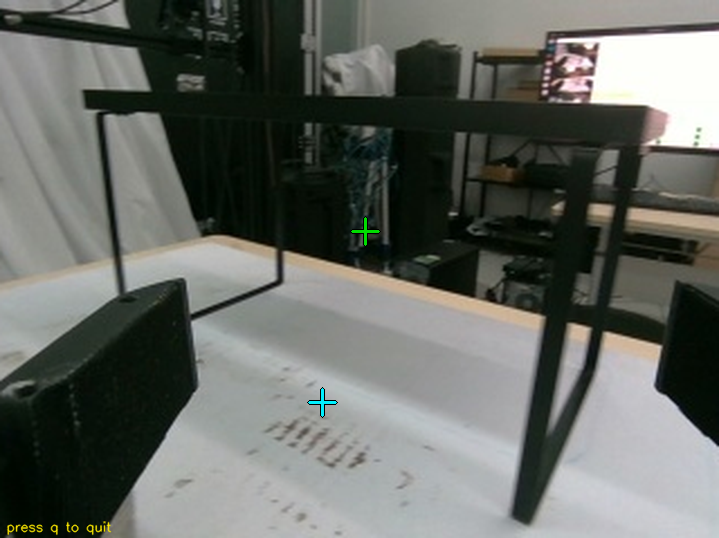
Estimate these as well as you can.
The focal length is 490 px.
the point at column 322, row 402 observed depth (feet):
1.2
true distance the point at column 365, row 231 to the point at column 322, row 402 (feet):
7.4
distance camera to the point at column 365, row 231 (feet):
8.6
